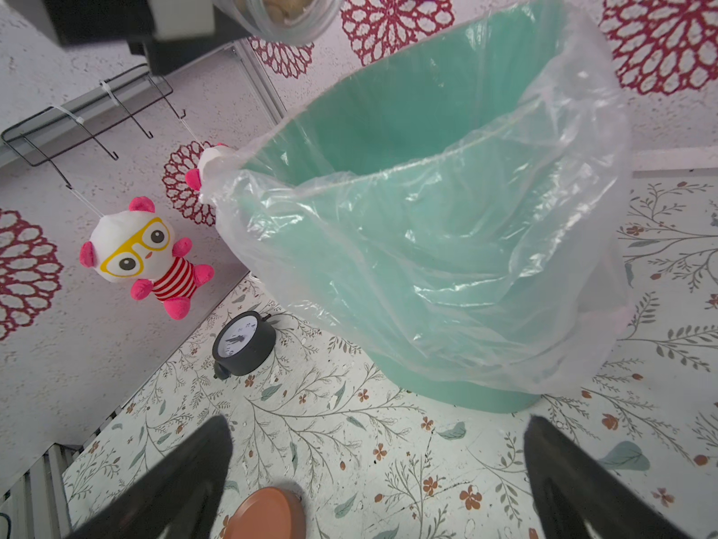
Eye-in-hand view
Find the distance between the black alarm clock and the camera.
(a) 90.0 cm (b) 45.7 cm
b
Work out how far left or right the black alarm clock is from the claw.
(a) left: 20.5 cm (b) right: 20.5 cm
a
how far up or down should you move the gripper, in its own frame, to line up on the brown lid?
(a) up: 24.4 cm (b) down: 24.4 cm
b
